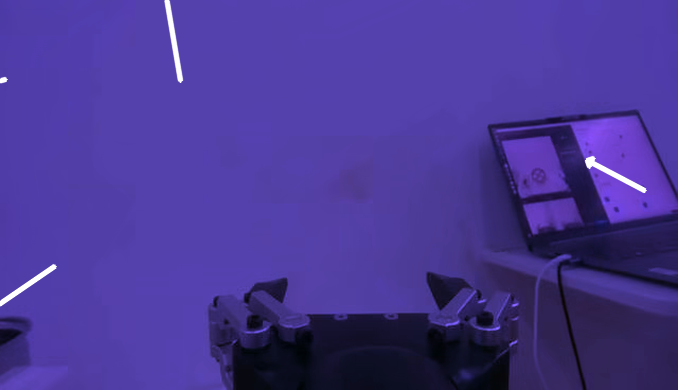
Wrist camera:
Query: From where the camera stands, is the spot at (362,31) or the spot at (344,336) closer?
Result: The spot at (344,336).
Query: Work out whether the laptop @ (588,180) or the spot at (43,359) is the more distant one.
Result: The laptop @ (588,180).
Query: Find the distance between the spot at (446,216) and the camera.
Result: 27.1 inches.
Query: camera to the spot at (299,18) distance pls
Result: 25.1 inches.
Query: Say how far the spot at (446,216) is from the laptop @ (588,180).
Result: 11.2 inches.
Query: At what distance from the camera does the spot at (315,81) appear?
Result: 25.3 inches.
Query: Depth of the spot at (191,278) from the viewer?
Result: 23.7 inches.
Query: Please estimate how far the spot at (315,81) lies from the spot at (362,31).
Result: 5.3 inches.
